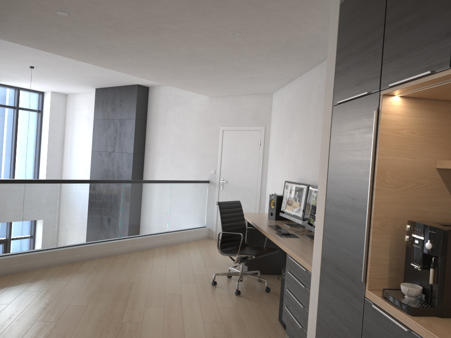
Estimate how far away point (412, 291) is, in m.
1.82
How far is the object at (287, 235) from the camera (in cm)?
408.8
